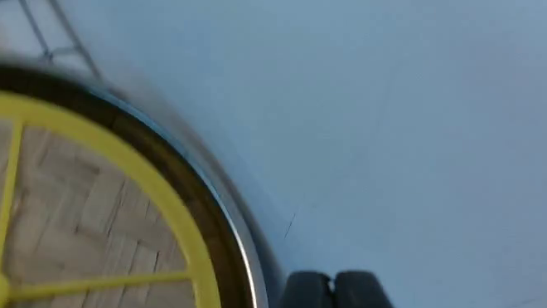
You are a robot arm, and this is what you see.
In this photo, of pixel 81,157 and pixel 334,88, the one closer to the camera is pixel 334,88.
In this photo, of pixel 234,27 and pixel 502,152, the one closer to the camera is pixel 502,152.
In this photo, of pixel 24,144 and pixel 400,183, the one closer to the camera is pixel 400,183.
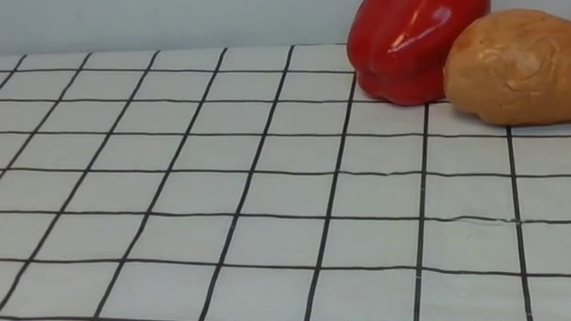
In this photo, of pixel 452,25 and pixel 323,251, the one closer to the camera is pixel 323,251.
In this photo, of pixel 567,305 and pixel 374,25, the one closer to the camera is pixel 567,305.
In this photo, of pixel 515,295 and pixel 77,129, the one closer to the camera is pixel 515,295.
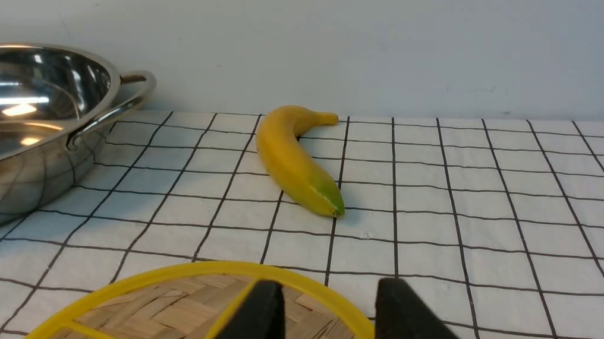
In this photo, of pixel 62,21 and pixel 40,288, the one closer to the camera is pixel 40,288.
In this photo, of pixel 479,240 and pixel 110,338, the one closer to the camera is pixel 110,338.
In this photo, of pixel 18,187 and pixel 522,134, the one closer to the camera is pixel 18,187.
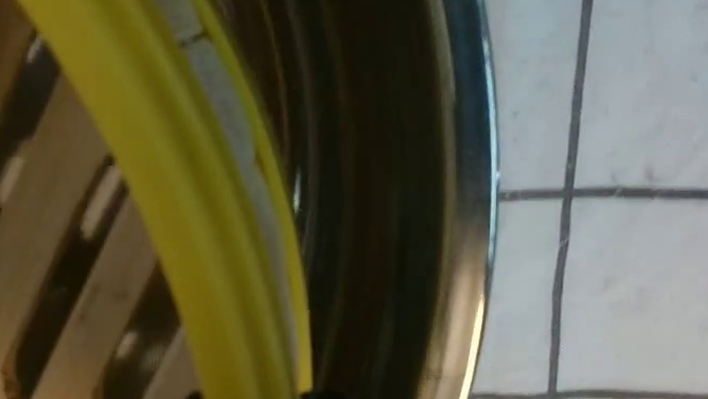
In this photo, of pixel 653,196 and pixel 49,299, the one closer to the camera is pixel 49,299.
In this photo, of pixel 1,252 and pixel 513,151, the one closer to the camera is pixel 1,252.
In this photo, of pixel 609,290 and pixel 389,34, the one closer to the camera is pixel 389,34.
